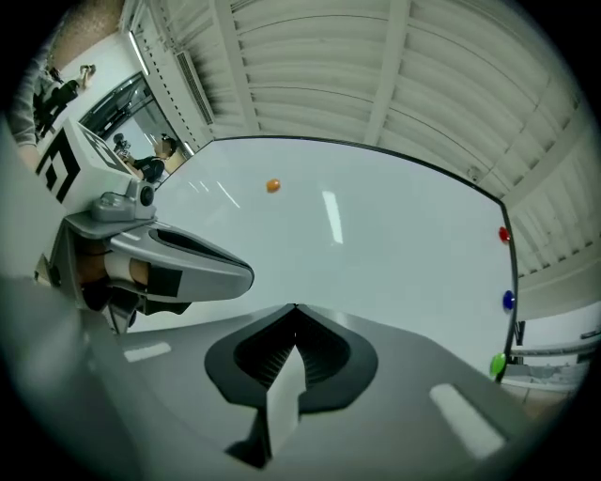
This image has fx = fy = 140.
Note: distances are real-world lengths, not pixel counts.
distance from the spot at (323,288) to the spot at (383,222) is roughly 13.0 cm
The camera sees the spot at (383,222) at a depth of 19.2 cm.
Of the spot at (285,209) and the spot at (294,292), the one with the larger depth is the spot at (285,209).
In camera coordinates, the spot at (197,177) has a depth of 43.0 cm.
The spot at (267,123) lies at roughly 171.6 cm from the camera.
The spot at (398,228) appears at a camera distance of 18.2 cm.
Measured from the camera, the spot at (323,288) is 16.5 cm away.
